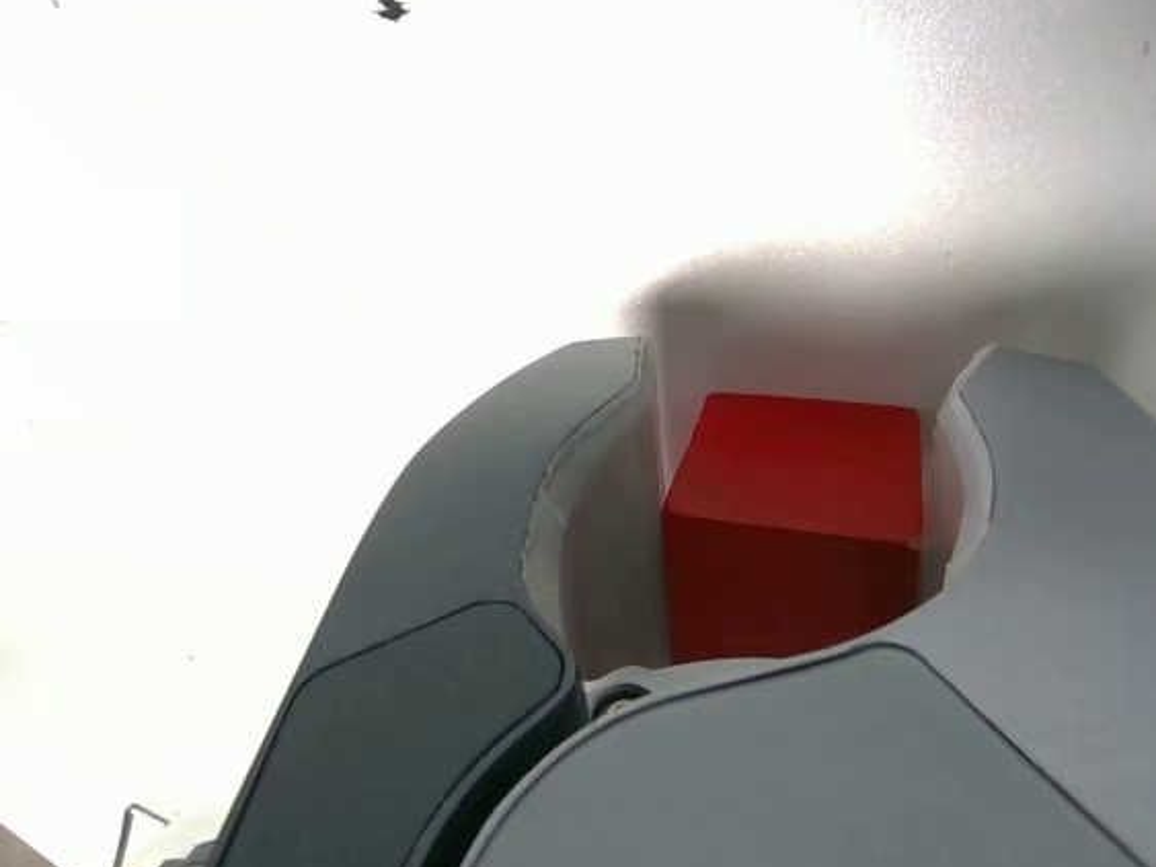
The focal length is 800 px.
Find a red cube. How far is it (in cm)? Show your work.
Location: (791, 512)
Edges: (664, 528), (920, 528)
Span in the image = 920 - 664 = 256 px
True span: about 3.8 cm
Distance from the camera = focal length * true span / span in the image = 800 * 3.8 / 256 = 11.9 cm
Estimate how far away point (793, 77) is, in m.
0.12
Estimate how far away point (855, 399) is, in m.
0.15
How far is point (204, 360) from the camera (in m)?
0.19
